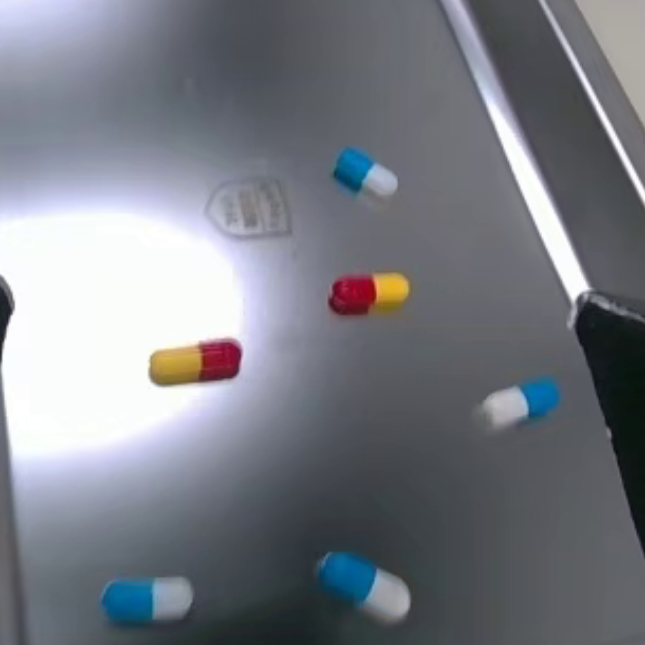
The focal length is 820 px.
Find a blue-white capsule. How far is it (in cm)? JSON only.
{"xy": [375, 591], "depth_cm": 18.1}
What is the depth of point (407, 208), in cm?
23.5
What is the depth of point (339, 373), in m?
0.208
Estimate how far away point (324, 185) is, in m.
0.235
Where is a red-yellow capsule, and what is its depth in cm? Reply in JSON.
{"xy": [212, 362], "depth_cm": 20.2}
